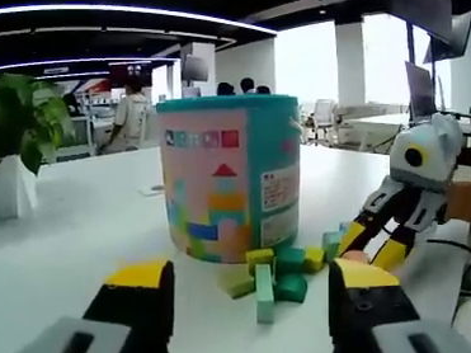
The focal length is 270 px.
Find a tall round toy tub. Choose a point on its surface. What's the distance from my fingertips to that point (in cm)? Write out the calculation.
Where the fingertips would meet: pixel (238, 251), depth ≈ 12.4 cm
Tall round toy tub: pixel (231, 149), depth ≈ 28.9 cm
Forward = object depth − fingertip depth = 28.9 − 12.4 = 16.5 cm
Right of the fingertips ≈ -1.1 cm
Down from the fingertips ≈ -4.9 cm
Total distance = √(forward² + right² + down²) = √(16.5² + (-1.1)² + (-4.9)²) = 17.2 cm
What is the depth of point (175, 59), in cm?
616.2
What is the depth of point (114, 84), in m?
3.394
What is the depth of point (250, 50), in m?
6.268
